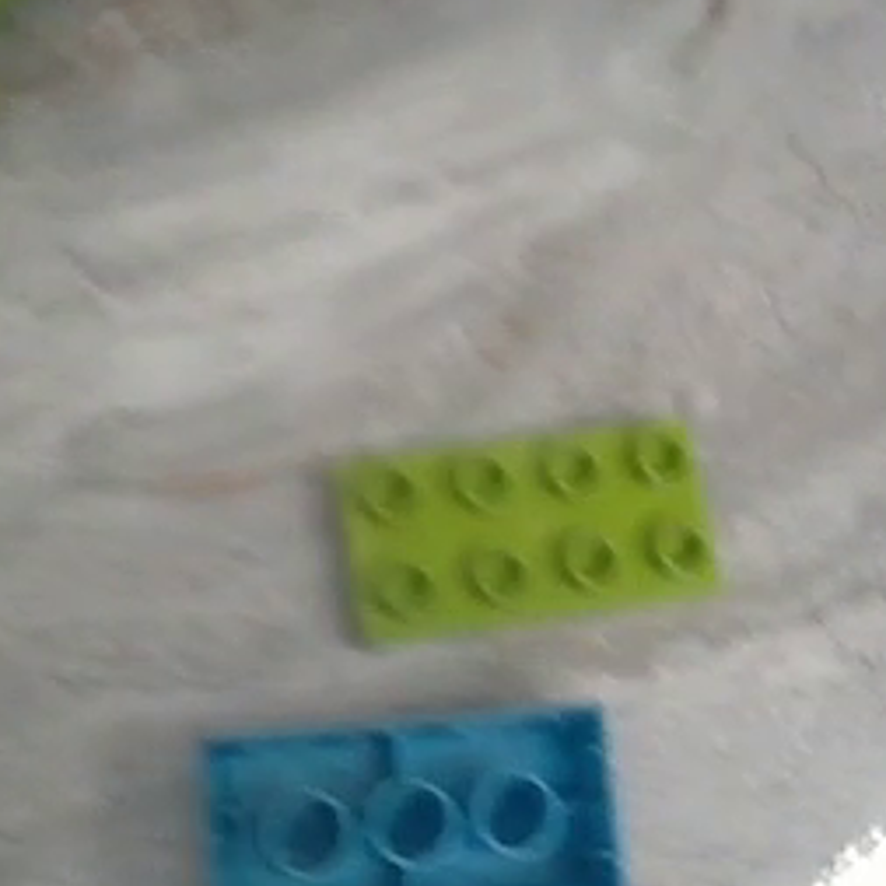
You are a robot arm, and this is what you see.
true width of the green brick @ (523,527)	31 mm
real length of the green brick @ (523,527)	66 mm
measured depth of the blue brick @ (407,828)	213 mm
